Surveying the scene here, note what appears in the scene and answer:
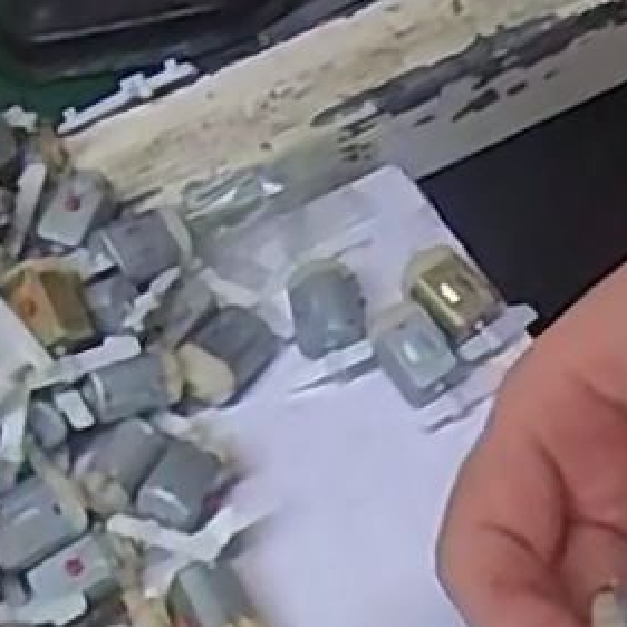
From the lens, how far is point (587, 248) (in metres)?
0.74

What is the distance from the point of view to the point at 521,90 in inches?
18.33

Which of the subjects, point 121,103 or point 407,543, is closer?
point 407,543

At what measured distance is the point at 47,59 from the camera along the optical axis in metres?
0.47

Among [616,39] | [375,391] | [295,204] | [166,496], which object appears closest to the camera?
[166,496]

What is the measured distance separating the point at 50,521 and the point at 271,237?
0.12 m

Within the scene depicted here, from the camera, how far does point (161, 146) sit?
432 mm

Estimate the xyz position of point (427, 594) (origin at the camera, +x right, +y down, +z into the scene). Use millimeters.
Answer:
(29, 72, 353)

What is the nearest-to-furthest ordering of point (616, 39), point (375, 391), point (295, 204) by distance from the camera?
point (375, 391) → point (295, 204) → point (616, 39)

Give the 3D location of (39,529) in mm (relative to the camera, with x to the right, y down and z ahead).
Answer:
(-70, 55, 348)

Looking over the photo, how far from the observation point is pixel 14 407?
362 mm

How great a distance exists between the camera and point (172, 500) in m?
0.35

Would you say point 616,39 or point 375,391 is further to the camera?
point 616,39

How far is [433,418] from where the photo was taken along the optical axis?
381 mm

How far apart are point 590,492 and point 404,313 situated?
12.1cm

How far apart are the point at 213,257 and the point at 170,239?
28 millimetres

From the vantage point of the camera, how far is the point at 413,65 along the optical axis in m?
0.45

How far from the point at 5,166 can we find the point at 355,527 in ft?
0.50

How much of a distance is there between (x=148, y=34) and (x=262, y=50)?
1.63 inches

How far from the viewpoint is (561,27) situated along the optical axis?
1.487 ft

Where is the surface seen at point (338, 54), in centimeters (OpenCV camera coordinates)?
(0.8, -8.8, 45.0)

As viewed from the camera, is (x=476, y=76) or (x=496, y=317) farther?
(x=476, y=76)

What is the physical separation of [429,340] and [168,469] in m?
0.08
